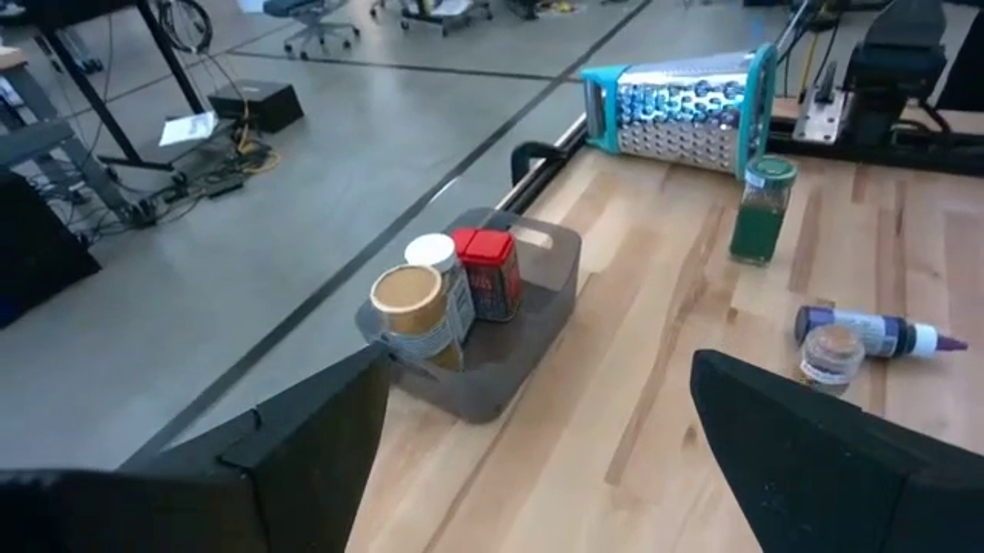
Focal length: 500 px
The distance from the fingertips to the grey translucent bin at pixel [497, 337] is 39 cm.
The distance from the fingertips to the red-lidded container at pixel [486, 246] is 37 cm.
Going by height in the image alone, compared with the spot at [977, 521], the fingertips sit higher.
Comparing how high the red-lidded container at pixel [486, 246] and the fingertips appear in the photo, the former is higher.
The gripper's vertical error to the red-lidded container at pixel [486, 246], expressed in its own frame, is 8 cm down.
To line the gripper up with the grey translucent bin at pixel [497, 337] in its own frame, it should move 1 cm to the left and 17 cm down.
